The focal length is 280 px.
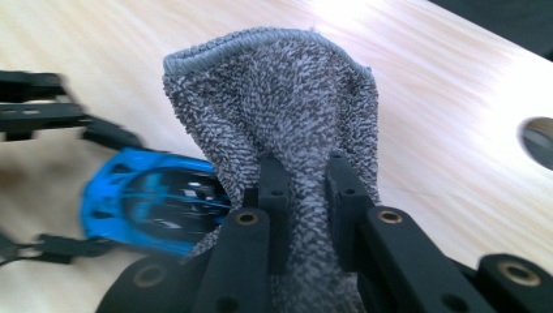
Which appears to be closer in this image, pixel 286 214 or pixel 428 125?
pixel 286 214

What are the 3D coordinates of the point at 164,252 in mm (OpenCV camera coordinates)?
(-66, 57, 167)

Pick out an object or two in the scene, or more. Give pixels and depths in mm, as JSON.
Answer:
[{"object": "tabletop", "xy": [538, 138], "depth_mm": 223}, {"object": "cloth", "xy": [287, 118], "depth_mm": 94}]

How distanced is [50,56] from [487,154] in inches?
15.30

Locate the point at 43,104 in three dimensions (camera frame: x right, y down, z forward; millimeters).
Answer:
(-142, -31, 172)

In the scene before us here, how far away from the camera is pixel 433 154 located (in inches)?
8.53

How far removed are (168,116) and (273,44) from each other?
16.5 centimetres

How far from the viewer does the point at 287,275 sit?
7.6 centimetres

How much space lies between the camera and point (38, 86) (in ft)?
0.571

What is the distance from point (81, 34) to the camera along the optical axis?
277 millimetres

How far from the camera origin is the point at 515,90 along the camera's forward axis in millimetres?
242

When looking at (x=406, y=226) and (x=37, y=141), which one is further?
(x=37, y=141)

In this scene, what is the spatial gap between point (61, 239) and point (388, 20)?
0.320m

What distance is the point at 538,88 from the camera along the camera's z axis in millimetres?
243

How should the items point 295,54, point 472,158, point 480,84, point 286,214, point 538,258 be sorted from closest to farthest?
point 286,214, point 295,54, point 538,258, point 472,158, point 480,84

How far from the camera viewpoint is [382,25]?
277 mm

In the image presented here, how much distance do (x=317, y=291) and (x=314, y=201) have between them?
2.5 cm

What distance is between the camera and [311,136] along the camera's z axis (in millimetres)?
93
